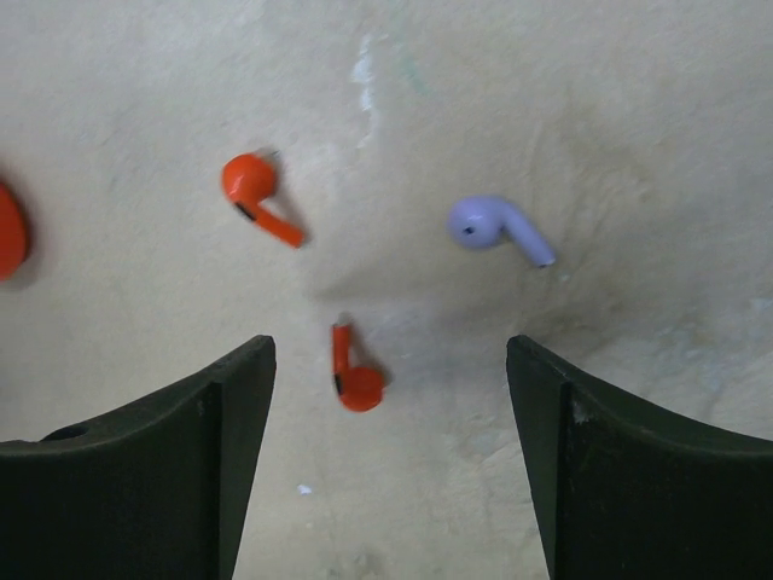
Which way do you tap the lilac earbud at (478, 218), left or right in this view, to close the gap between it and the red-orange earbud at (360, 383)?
left
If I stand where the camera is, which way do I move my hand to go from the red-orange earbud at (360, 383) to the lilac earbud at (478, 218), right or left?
right
